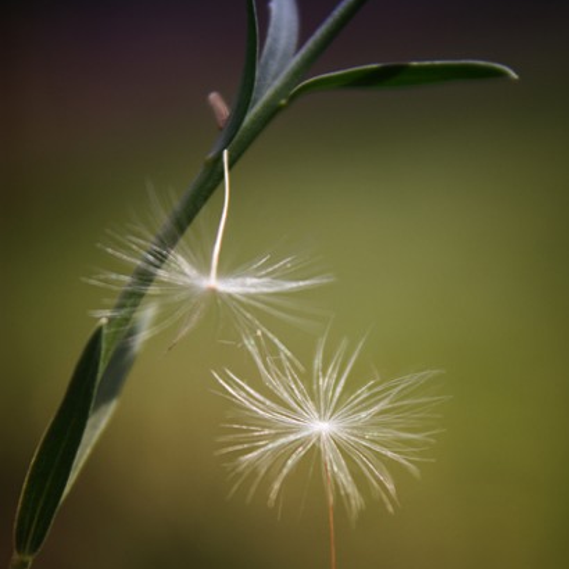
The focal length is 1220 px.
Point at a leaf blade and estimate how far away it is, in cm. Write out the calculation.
Location: (404, 74)
Edge pixels: (293, 90), (512, 71)
Size in the image = sqrt((512 - 293)**2 + (90 - 71)**2) = 220 px
True size ~ 1.1 cm
Distance from the camera = focal length * true size / size in the image = 1220 * 1.1 / 220 = 6.1 cm
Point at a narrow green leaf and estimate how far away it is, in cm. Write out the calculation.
Location: (58, 451)
Edge pixels: (22, 551), (103, 324)
Size in the image = sqrt((103 - 22)**2 + (551 - 324)**2) = 241 px
True size ~ 1.2 cm
Distance from the camera = focal length * true size / size in the image = 1220 * 1.2 / 241 = 6.1 cm
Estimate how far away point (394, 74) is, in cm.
6.2
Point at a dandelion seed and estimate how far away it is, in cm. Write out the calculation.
Location: (328, 437)
Edge pixels: (256, 354), (392, 510)
Size in the image = sqrt((392 - 256)**2 + (510 - 354)**2) = 207 px
True size ~ 1.3 cm
Distance from the camera = focal length * true size / size in the image = 1220 * 1.3 / 207 = 7.7 cm
